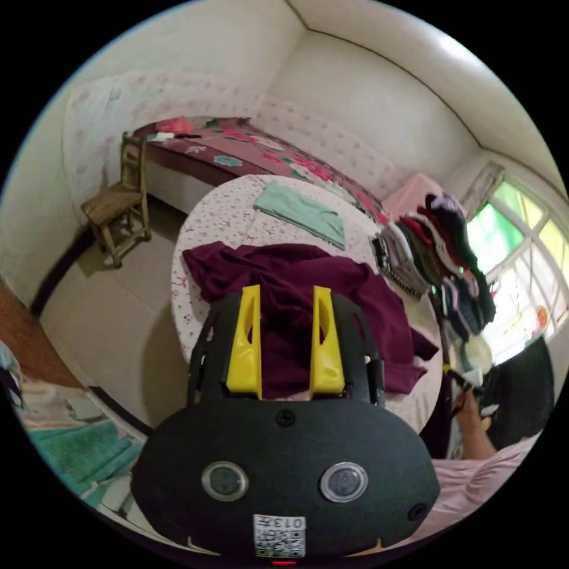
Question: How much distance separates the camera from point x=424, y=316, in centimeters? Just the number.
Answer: 64.2

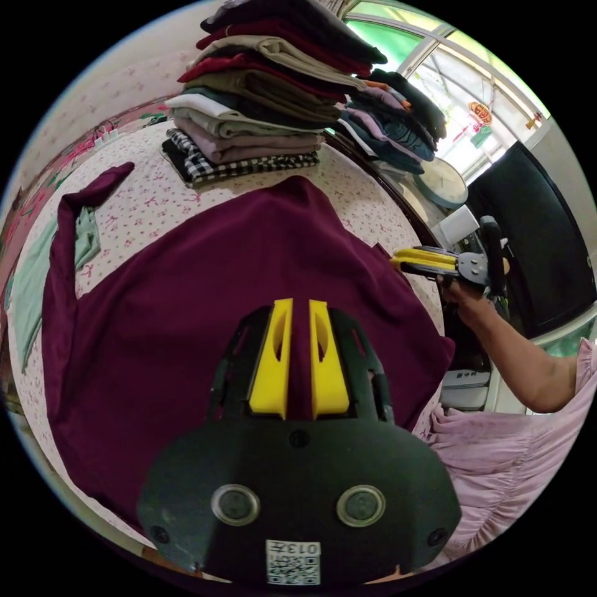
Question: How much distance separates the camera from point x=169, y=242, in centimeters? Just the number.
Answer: 18.4

